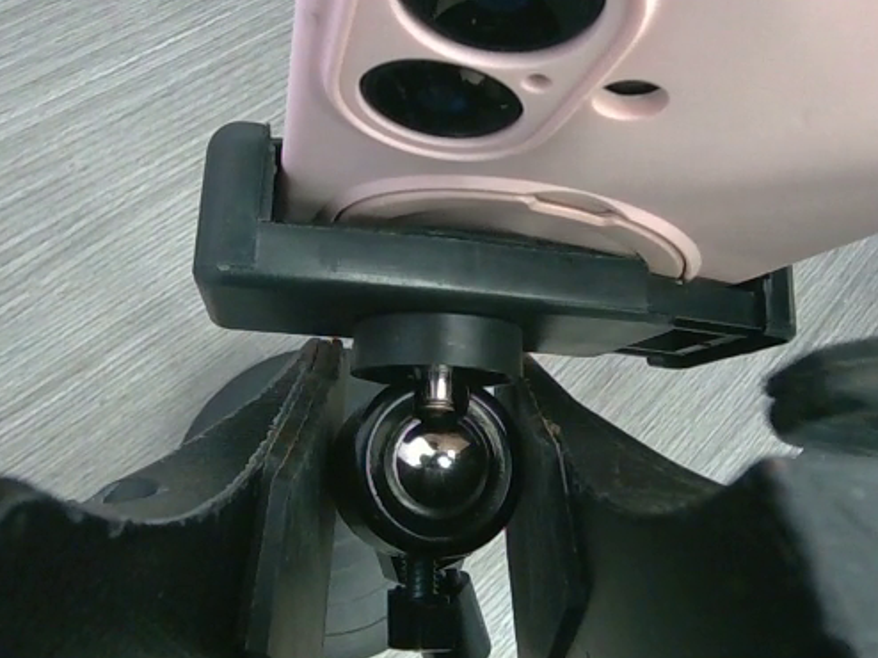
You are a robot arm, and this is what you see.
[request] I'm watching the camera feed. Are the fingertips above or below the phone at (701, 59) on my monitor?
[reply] Below.
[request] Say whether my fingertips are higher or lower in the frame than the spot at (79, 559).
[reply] Higher.
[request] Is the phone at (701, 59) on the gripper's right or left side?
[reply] Right.
